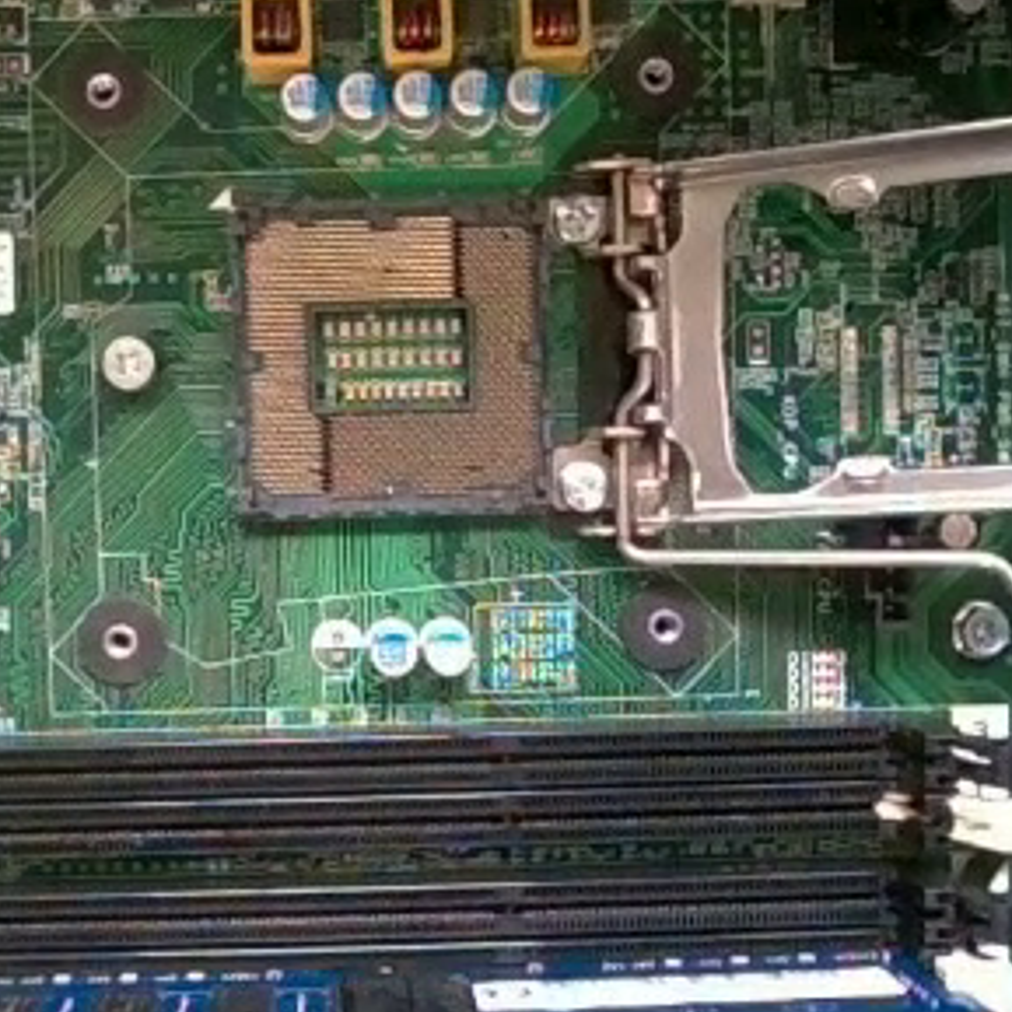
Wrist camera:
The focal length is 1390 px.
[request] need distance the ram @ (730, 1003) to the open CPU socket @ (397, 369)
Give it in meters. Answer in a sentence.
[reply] The segment joining the ram @ (730, 1003) and the open CPU socket @ (397, 369) has a length of 0.093 meters.
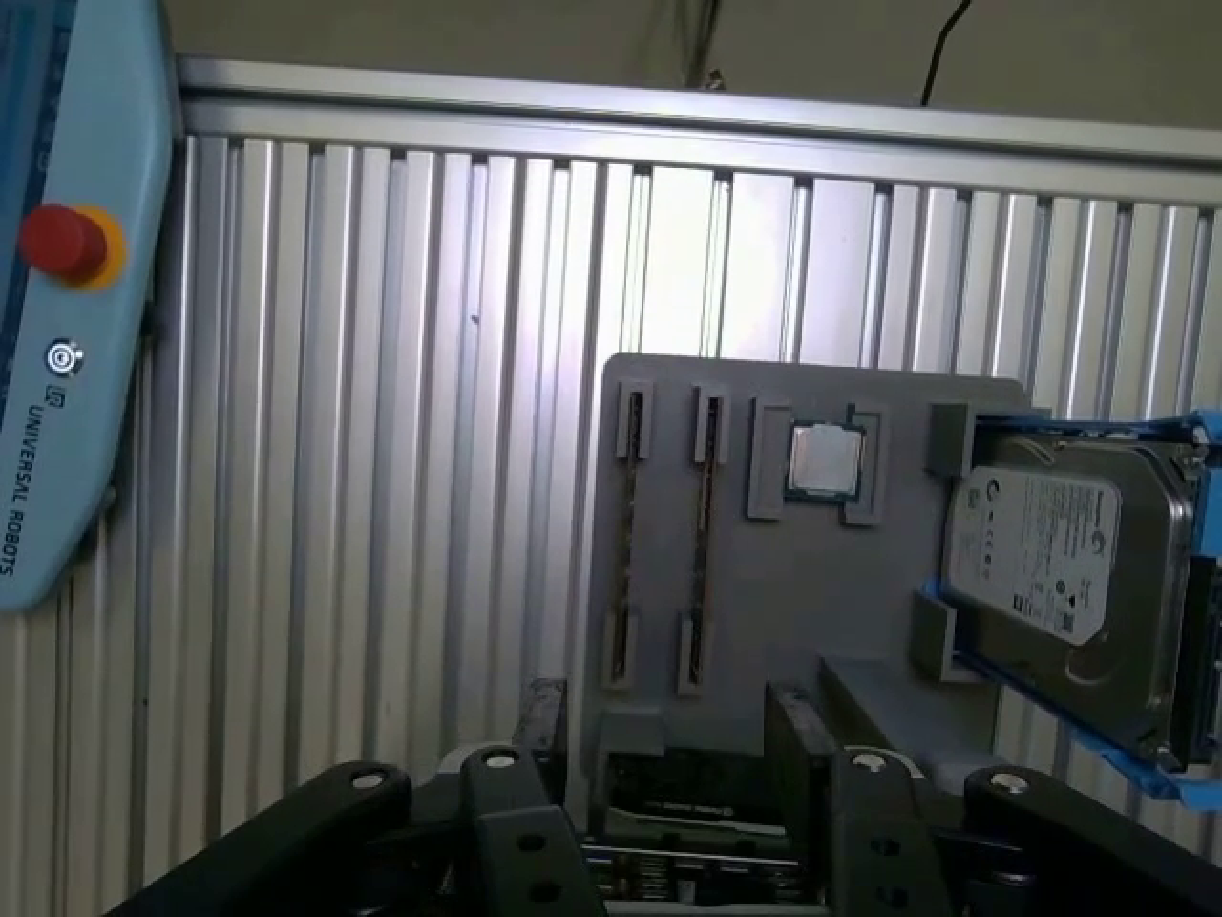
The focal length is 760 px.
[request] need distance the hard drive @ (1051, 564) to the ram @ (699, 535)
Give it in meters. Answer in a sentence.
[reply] The segment joining the hard drive @ (1051, 564) and the ram @ (699, 535) has a length of 0.150 meters.
